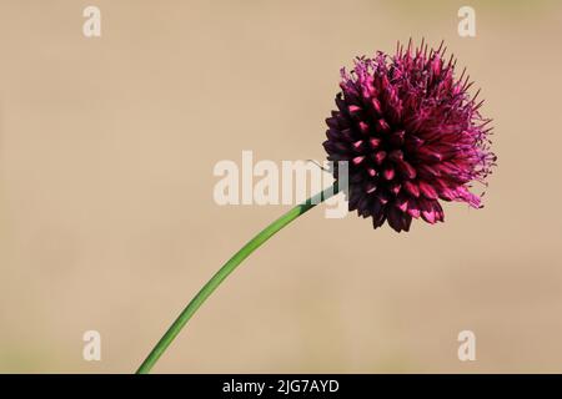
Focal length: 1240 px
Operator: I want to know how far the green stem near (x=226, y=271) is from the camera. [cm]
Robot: 19.0
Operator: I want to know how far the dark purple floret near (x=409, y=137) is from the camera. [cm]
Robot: 21.4
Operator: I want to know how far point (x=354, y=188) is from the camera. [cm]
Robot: 21.2
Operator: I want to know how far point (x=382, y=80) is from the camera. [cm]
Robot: 21.4
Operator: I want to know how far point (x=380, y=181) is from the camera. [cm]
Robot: 21.4
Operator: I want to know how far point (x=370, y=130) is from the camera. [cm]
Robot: 21.5
